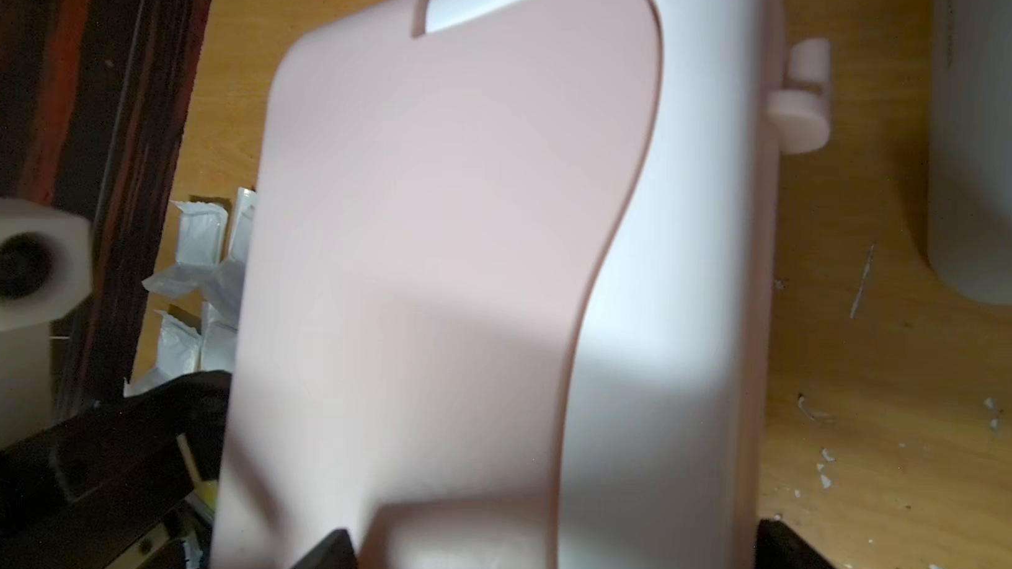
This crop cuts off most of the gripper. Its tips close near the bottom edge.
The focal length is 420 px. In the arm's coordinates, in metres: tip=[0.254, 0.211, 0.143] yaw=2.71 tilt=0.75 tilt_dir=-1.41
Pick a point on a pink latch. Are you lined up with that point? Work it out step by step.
Pink latch: pixel (799, 106)
Spot straight below the gripper: (551, 548)
Offset right in the image ≈ 0.053 m
Offset up in the image ≈ 0.085 m
Image right, in the arm's axes = (cos(yaw), sin(yaw)) = (cos(2.71), sin(2.71)) = (-0.908, 0.418)
Image up, in the arm's axes = (-sin(yaw), cos(yaw)) = (-0.418, -0.908)
Move = offset right · image right + offset up · image up = 0.053 · (-0.908, 0.418) + 0.085 · (-0.418, -0.908) = (-0.084, -0.055) m
Goal = tip + move = (0.254, 0.211) + (-0.084, -0.055) = (0.170, 0.156) m
Distance to move = √((-0.084)² + (-0.055)²) = 0.100 m
Lined up (within 0.02 m)? 0.100 ≥ 0.02, so no
